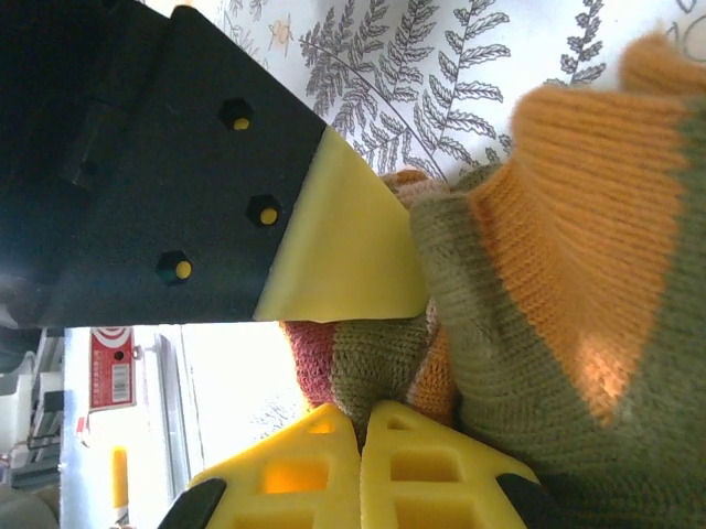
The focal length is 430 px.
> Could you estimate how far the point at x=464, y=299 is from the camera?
0.08 meters from the camera.
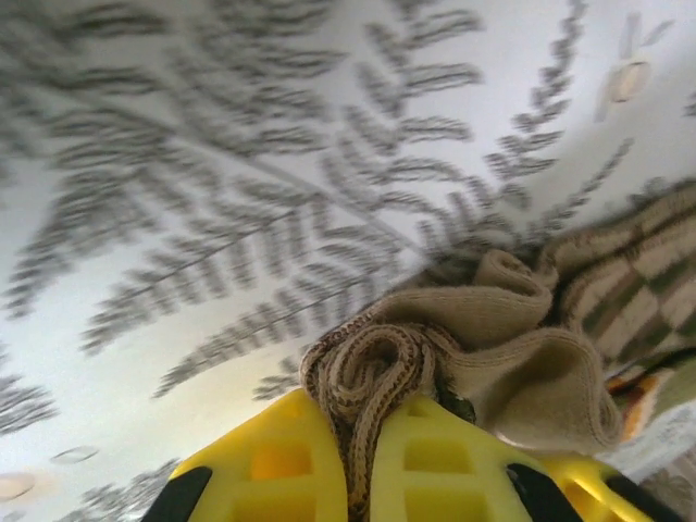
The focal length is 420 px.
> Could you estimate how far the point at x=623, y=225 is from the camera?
0.11 meters from the camera.
